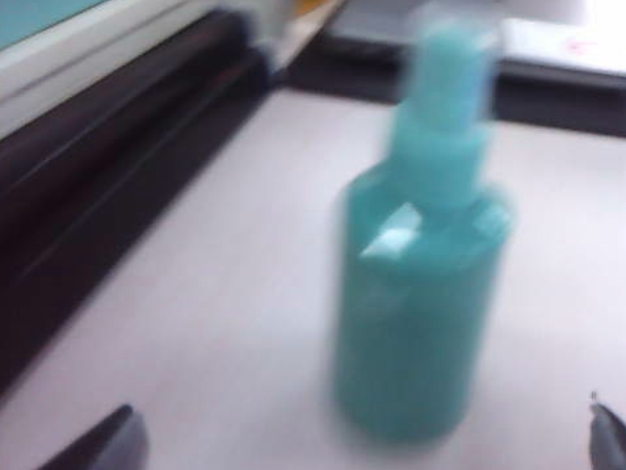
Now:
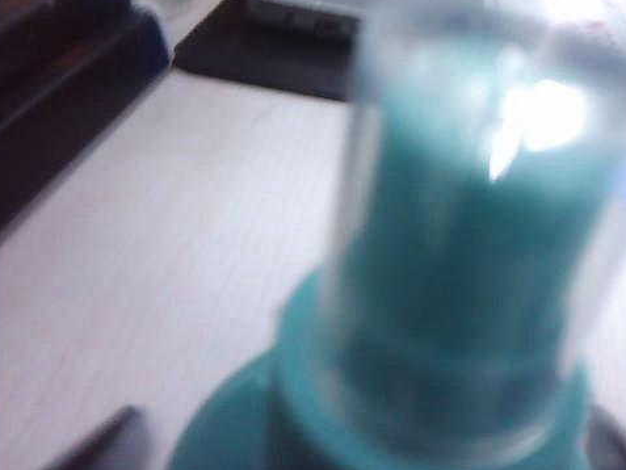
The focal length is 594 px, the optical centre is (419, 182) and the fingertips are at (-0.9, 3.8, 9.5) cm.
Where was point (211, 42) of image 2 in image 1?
[307, 68]
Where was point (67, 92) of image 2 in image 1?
[219, 101]
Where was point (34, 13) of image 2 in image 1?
[199, 50]
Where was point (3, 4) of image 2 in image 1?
[181, 44]
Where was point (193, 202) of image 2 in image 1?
[302, 168]
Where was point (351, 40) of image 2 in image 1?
[402, 63]
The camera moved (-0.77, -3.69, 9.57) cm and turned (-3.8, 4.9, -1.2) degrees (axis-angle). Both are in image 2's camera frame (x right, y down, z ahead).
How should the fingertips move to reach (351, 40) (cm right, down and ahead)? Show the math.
In image 1: (402, 63)
Lens distortion: small
Without the rotation = (402, 63) rotated by (3.8, -4.9, 1.2) degrees = (353, 20)
Shift in y = 20 - 40 = -20 px
Pixels from centre = 20 - 182 = -162 px
Depth = (focal length * move down - pixels from centre * move ahead) / shift = (594 * (-3.69) - (-162) * 9.57) / (-20) = (-2191.86 - (-1550.34)) / (-20) = -641.52 / (-20) = 32.1 cm
Right of the camera = (x - centre x) * depth / focal length = (351 - 419) * 32.1 / 594 = -3.7 cm
Down from the camera = (y - centre y) * depth / focal length = (40 - 182) * 32.1 / 594 = -7.7 cm
Offset = (right, down, depth) - fingertips = (-3.7, -7.7, 32.1) - (-0.9, 3.8, 9.5) = (-2.8, -11.5, 22.6) cm
Between the fingers? no
